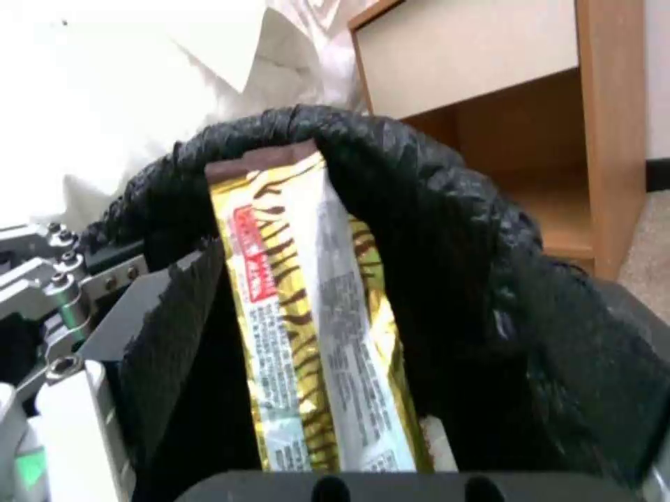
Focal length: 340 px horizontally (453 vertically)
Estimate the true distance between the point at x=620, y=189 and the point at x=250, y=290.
The distance is about 657 millimeters.

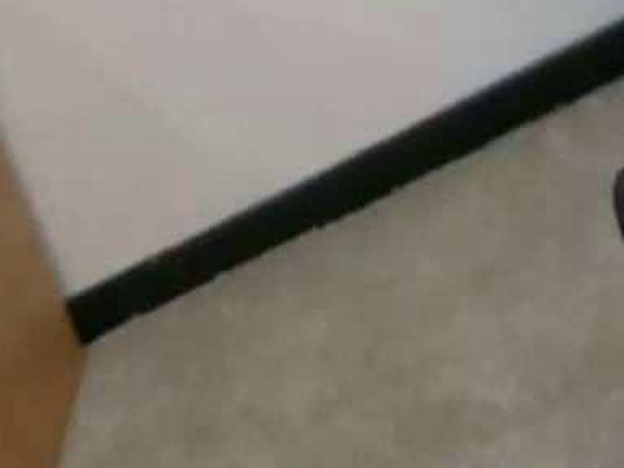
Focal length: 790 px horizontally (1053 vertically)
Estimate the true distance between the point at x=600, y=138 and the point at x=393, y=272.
The distance is about 236 millimeters.

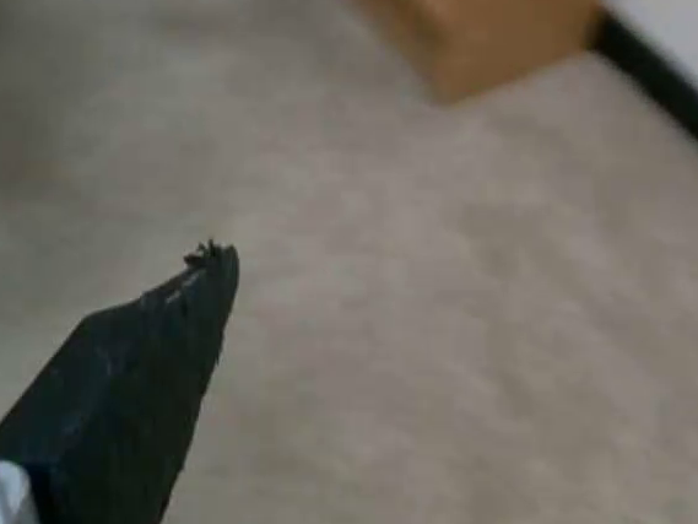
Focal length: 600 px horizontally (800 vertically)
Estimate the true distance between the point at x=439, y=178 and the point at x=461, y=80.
The distance is about 103 millimeters.

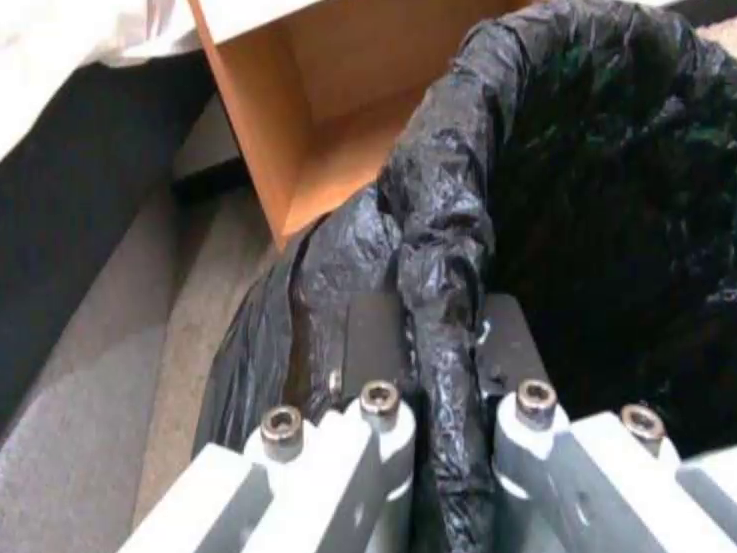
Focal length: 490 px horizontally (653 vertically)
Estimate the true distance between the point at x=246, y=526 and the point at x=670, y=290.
The distance is about 198 millimeters.

